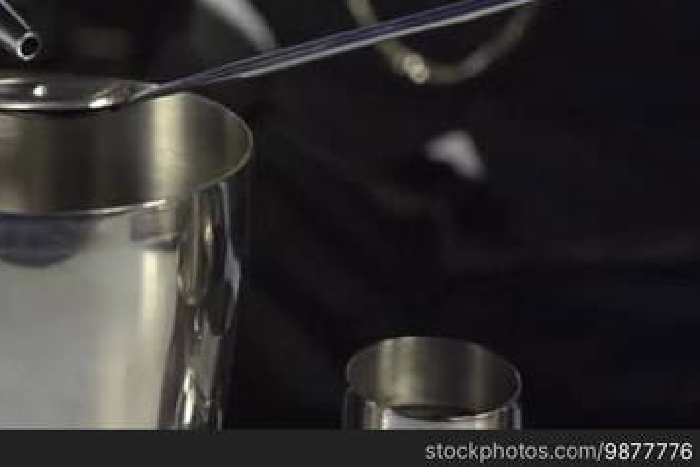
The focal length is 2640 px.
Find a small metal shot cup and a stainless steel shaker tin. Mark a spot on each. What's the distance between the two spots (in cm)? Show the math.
Small metal shot cup: at (432, 387), depth ≈ 63.4 cm
Stainless steel shaker tin: at (51, 263), depth ≈ 54.4 cm
Difference in the image plane ≈ 9.2 cm
Depth difference = 63.4 - 54.4 = 9.0 cm
Straight-line distance = √(difference in the image plane² + depth difference²) = √(9.2² + 9.0²) = 12.9 cm
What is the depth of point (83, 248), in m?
0.544
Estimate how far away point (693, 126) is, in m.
0.791
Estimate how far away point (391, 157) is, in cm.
81.9
